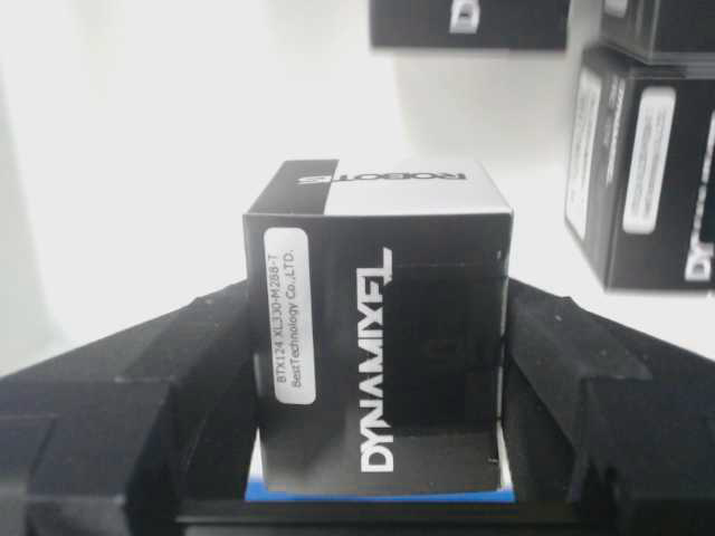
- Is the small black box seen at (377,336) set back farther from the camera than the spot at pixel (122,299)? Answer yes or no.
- no
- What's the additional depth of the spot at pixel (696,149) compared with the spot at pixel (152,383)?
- 9.2 cm
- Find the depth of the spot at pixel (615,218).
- 19.3 cm
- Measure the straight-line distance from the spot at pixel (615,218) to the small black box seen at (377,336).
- 9.7 cm
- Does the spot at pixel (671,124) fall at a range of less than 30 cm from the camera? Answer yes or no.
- yes
